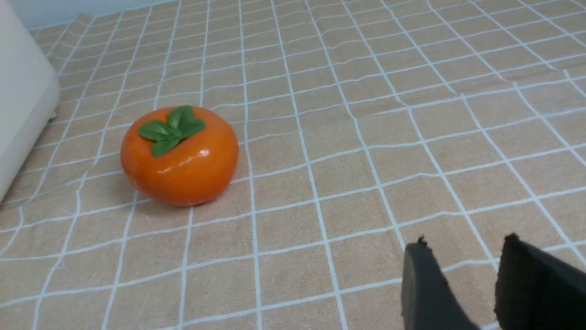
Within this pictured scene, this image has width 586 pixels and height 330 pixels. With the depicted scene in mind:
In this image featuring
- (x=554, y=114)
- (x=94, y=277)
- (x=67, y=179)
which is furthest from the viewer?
(x=67, y=179)

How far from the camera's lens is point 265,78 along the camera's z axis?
46.7cm

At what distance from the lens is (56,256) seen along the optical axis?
12.48 inches

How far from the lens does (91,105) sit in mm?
486

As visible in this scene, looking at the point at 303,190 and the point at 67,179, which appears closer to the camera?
the point at 303,190

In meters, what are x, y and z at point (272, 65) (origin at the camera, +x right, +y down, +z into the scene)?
(-0.034, -0.126, 0.487)

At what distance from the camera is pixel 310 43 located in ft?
1.685

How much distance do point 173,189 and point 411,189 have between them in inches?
6.86

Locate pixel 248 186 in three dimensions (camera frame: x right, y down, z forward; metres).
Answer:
(-0.043, 0.012, 0.339)

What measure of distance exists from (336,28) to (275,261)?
0.355 meters

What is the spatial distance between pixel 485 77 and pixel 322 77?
161 mm

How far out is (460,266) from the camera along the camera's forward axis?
0.256m

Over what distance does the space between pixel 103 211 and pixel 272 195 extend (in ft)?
0.471

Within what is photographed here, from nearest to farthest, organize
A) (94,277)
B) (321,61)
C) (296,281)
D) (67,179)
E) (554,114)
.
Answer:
(296,281) → (94,277) → (554,114) → (67,179) → (321,61)

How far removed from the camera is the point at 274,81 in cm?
45.8

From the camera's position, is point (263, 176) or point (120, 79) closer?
point (263, 176)

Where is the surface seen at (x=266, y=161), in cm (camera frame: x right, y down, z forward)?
(-3.1, -1.0, 35.9)

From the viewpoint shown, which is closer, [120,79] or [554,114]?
[554,114]

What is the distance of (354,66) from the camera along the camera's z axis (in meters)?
0.455

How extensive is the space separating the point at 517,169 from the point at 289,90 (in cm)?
23.3

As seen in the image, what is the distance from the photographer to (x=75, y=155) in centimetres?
41.5

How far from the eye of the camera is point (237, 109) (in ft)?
1.405

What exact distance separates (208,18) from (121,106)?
23.1 centimetres
